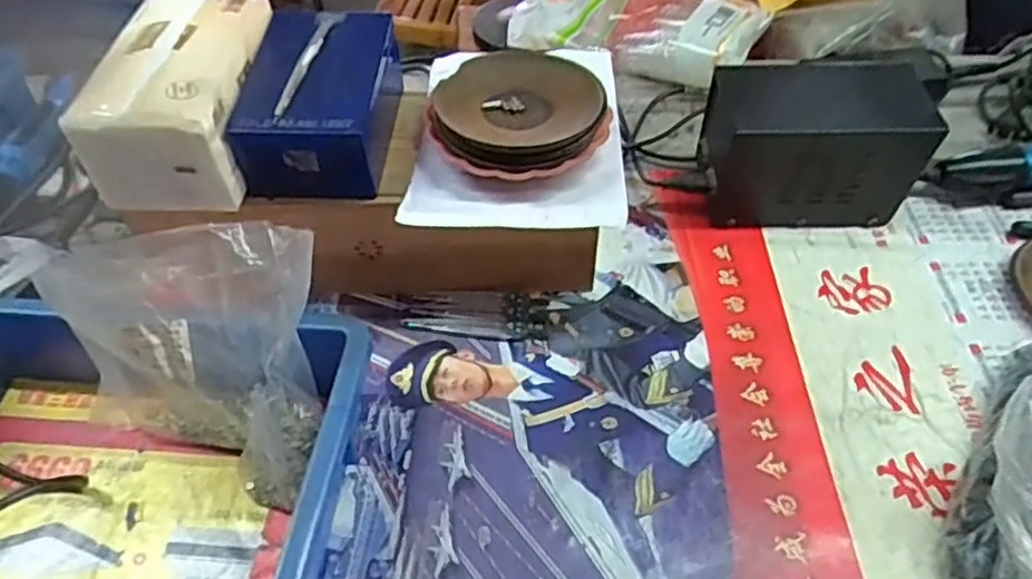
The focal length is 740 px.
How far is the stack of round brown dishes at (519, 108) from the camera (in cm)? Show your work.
Endpoints: (426, 115), (612, 115)
True size ≈ 13.3 cm
Size in pixels = 612 - 426 = 186 px
Distance from the camera = focal length × true size / size in pixels = 740 × 13.3 / 186 = 52.9 cm
